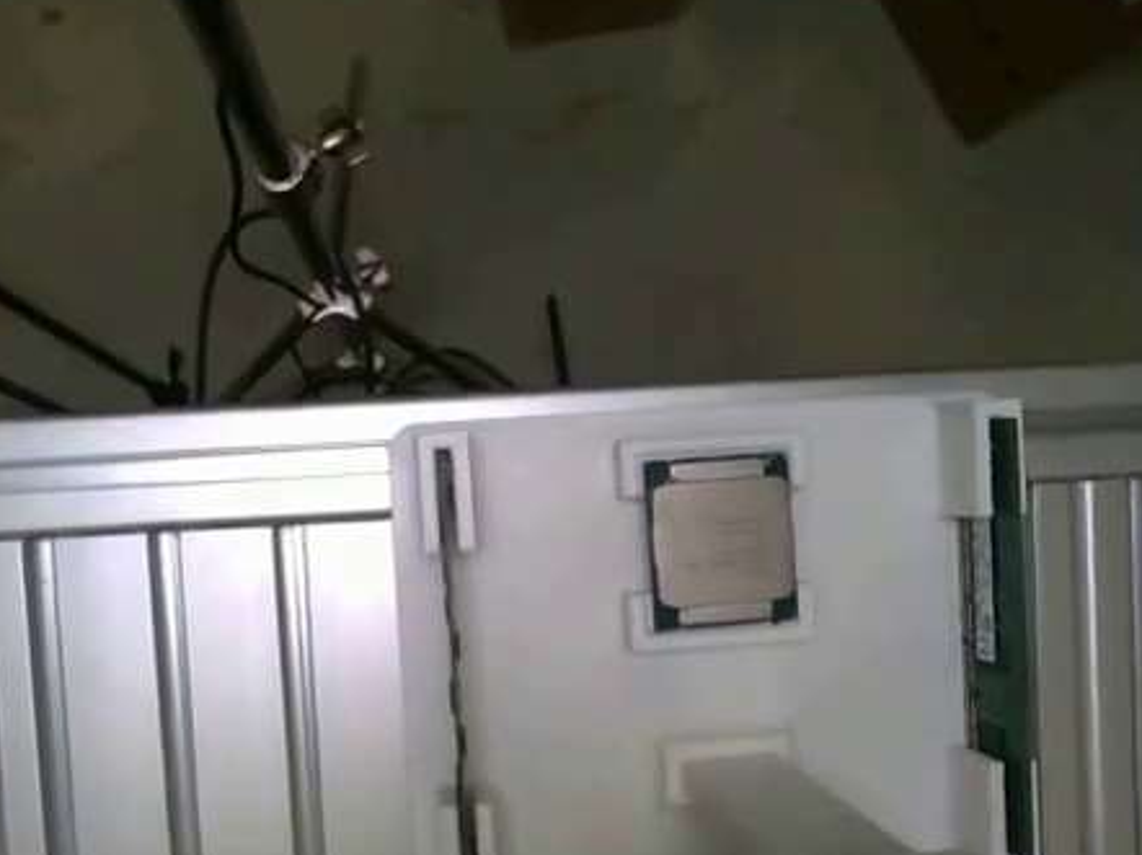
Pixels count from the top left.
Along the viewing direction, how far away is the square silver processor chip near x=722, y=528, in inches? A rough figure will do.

12 inches

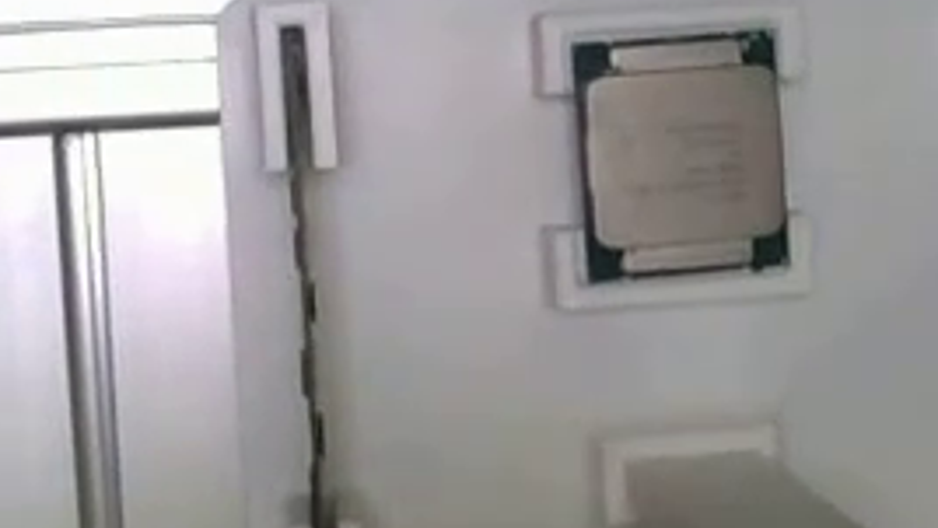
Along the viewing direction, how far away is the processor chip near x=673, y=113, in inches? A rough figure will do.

12 inches

